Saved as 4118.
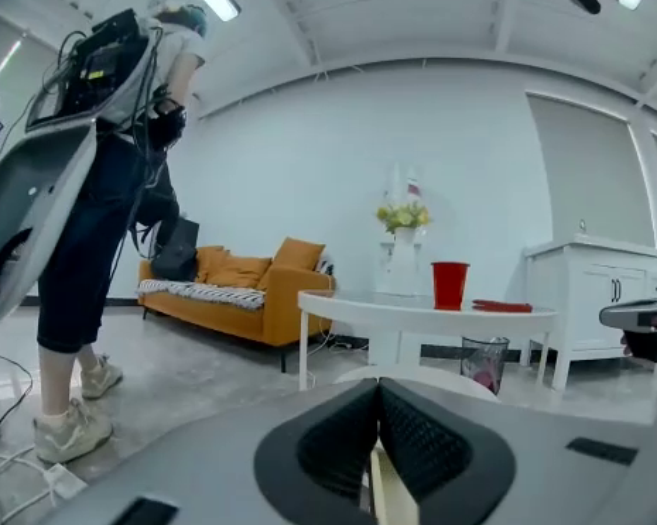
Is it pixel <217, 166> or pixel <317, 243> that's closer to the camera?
pixel <317, 243>
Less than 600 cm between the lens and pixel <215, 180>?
yes
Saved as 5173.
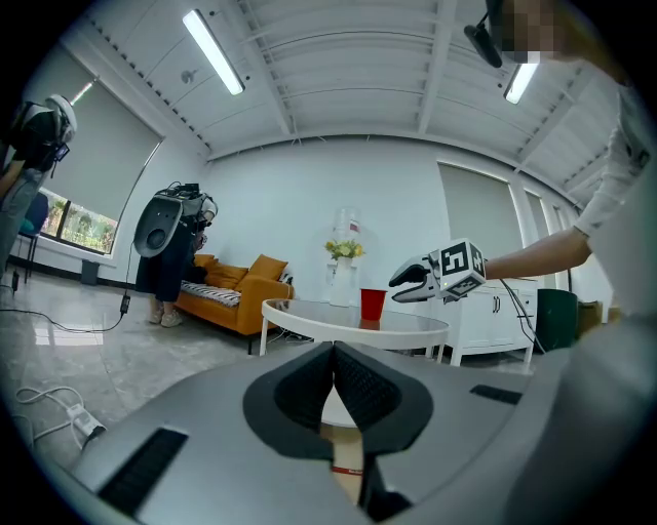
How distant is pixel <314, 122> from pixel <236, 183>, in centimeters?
154 cm
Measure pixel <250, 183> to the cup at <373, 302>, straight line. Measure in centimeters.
250 cm
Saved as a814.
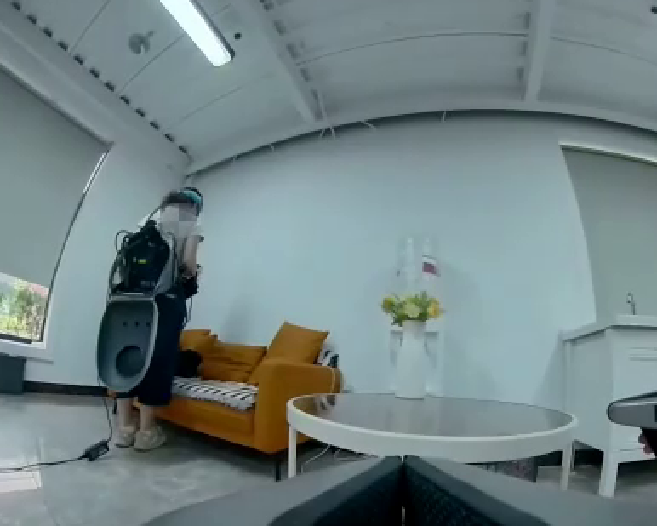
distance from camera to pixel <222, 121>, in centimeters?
285 cm
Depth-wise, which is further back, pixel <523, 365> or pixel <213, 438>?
pixel <213, 438>
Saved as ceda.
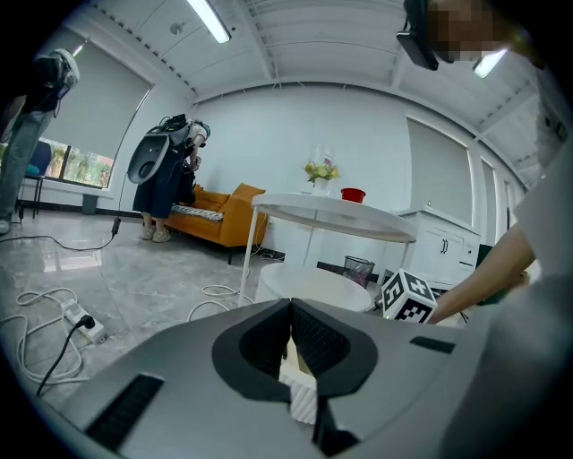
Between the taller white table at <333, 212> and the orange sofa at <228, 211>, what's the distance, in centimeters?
90 cm
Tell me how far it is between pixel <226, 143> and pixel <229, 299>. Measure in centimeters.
221 cm
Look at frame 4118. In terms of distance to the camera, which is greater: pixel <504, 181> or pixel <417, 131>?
pixel <417, 131>
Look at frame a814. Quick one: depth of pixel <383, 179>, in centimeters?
206 cm
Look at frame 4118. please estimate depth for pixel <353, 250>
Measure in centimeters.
162 cm
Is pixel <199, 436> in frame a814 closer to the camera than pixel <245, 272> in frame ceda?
no
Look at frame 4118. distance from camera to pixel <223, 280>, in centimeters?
171 cm
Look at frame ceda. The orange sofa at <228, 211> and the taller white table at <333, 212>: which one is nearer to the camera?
the taller white table
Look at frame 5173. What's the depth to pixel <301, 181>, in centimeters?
188 cm
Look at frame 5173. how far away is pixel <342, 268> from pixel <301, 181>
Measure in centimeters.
165 cm
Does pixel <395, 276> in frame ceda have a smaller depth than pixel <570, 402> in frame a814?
yes
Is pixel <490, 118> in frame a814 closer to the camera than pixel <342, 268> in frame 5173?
no
